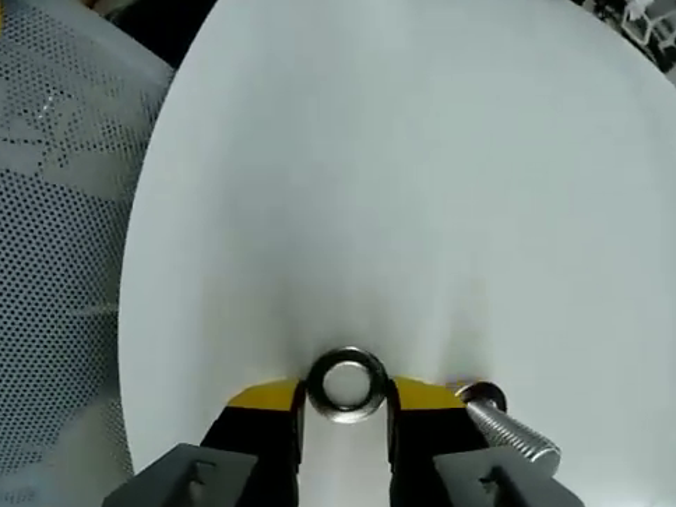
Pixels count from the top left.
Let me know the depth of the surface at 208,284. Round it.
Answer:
5 inches.
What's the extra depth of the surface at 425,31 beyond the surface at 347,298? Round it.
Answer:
1 inch.
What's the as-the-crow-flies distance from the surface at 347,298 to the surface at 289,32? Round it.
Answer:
7 inches.
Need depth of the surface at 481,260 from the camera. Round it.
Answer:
5 inches.
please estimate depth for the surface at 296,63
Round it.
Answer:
6 inches.
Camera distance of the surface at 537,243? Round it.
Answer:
5 inches.
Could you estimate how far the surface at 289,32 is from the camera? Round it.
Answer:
6 inches.
